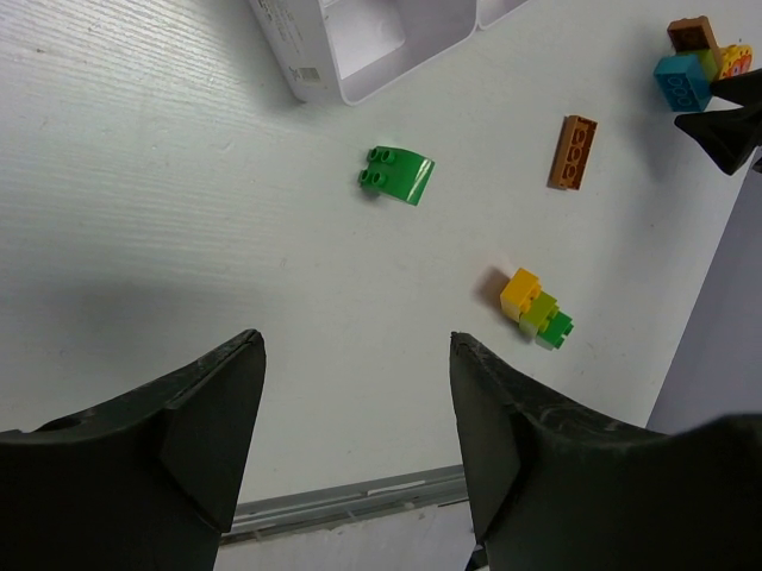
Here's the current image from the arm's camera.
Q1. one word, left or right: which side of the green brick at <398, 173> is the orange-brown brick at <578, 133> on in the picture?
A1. right

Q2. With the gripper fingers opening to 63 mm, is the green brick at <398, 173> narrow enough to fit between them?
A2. Yes.

